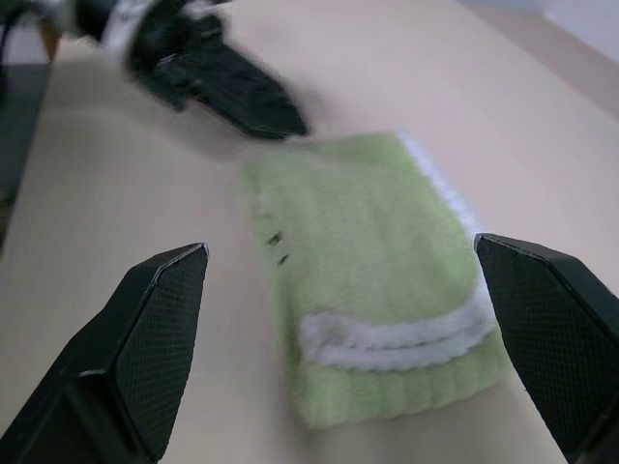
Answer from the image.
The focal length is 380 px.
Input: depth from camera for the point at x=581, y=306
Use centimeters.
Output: Roughly 6.3cm.
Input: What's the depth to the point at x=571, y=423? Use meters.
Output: Roughly 0.066m.
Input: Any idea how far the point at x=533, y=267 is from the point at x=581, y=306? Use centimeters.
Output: Roughly 1.5cm.
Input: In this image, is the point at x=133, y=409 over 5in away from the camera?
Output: No.
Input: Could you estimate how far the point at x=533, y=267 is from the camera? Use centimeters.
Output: Roughly 7.7cm.
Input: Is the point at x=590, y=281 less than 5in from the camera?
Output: Yes.
